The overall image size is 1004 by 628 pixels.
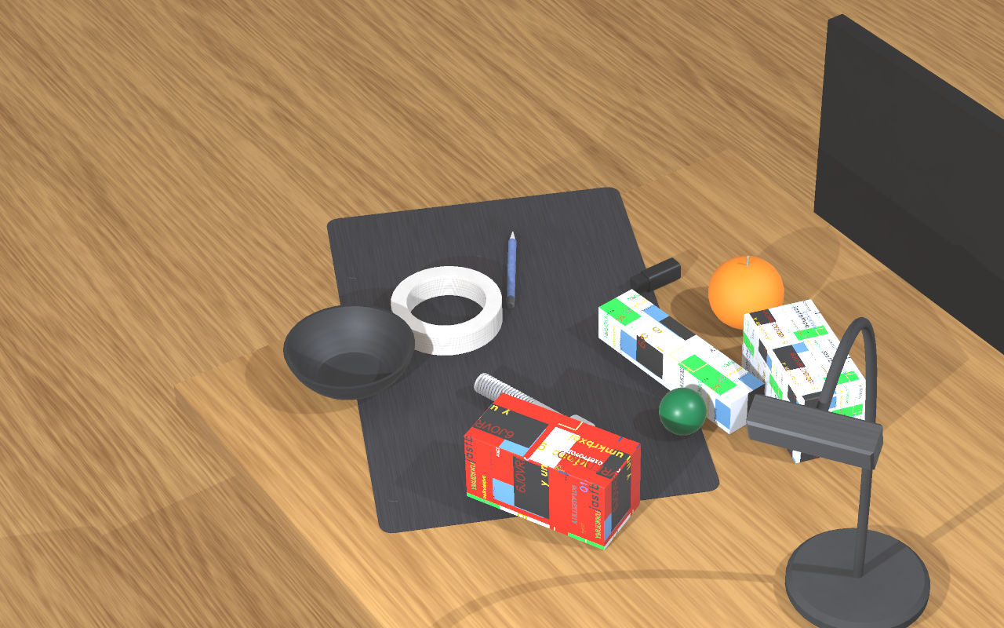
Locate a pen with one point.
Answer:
[511,272]

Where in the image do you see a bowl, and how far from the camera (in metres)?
(349, 350), 2.175 metres

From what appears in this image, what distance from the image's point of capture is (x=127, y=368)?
3.612 metres

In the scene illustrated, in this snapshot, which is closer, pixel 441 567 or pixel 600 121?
pixel 441 567

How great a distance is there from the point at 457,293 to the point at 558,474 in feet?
1.143

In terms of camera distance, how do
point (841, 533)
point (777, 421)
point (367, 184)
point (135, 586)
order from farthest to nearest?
point (367, 184) → point (135, 586) → point (841, 533) → point (777, 421)

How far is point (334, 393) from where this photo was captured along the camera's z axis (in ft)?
6.857

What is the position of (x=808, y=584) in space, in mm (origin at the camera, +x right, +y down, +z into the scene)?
(253, 223, 1908)

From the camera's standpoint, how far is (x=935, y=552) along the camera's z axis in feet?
6.425

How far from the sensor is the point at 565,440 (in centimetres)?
196.9

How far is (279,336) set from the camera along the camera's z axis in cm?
366.4

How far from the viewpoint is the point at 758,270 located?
2159 millimetres

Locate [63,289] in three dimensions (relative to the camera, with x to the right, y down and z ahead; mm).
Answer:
(-715, -40, 3771)

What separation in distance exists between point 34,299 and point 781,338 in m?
1.965

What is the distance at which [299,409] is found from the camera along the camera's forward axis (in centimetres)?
212.1

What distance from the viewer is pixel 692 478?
203.5cm

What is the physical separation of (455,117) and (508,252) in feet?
6.134

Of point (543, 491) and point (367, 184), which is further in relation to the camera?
point (367, 184)

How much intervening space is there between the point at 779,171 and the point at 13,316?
1.313 meters
